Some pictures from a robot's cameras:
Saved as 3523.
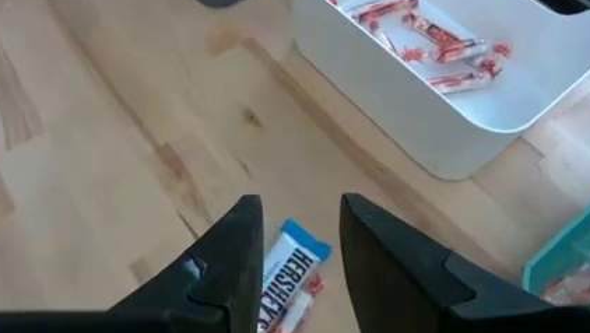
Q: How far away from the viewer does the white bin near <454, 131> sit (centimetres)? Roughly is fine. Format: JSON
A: {"value_cm": 27}
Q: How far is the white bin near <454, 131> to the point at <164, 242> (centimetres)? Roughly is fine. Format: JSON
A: {"value_cm": 19}
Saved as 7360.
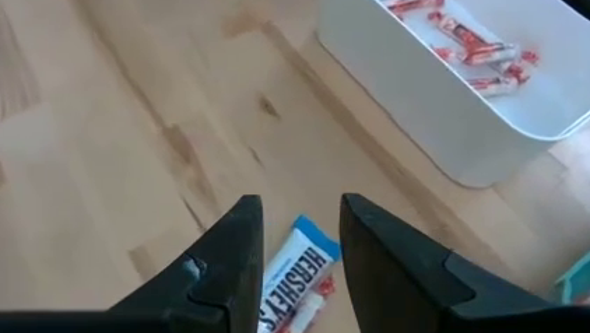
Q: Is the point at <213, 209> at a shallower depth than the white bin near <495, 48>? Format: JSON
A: {"value": true}
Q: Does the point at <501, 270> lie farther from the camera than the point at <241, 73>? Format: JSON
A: {"value": false}
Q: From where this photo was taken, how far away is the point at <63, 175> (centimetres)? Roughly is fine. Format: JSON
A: {"value_cm": 28}
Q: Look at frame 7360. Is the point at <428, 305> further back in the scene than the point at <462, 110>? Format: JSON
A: {"value": false}
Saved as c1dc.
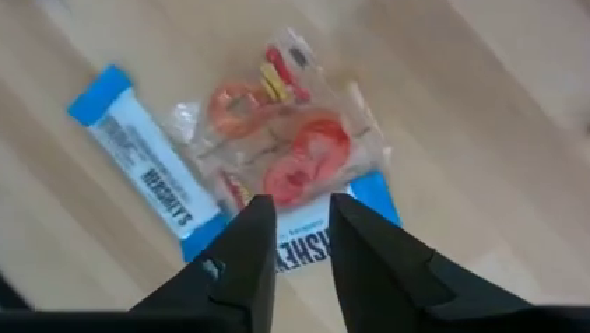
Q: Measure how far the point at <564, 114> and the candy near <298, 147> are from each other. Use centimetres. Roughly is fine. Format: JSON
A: {"value_cm": 10}
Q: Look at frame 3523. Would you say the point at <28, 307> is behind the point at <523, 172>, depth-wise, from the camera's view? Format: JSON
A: {"value": false}
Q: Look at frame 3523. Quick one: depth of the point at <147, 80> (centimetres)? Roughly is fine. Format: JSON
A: {"value_cm": 35}
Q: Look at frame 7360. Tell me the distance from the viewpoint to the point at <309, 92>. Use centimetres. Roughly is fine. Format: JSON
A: {"value_cm": 33}
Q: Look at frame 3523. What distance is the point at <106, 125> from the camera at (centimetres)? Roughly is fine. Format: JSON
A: {"value_cm": 33}
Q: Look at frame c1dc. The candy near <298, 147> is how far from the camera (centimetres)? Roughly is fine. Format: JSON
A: {"value_cm": 20}
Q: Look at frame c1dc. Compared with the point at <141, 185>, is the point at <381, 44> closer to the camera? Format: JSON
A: {"value": true}
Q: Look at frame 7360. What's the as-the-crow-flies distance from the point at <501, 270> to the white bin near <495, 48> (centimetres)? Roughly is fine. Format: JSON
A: {"value_cm": 16}
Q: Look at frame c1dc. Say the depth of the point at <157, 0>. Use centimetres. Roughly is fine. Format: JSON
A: {"value_cm": 19}
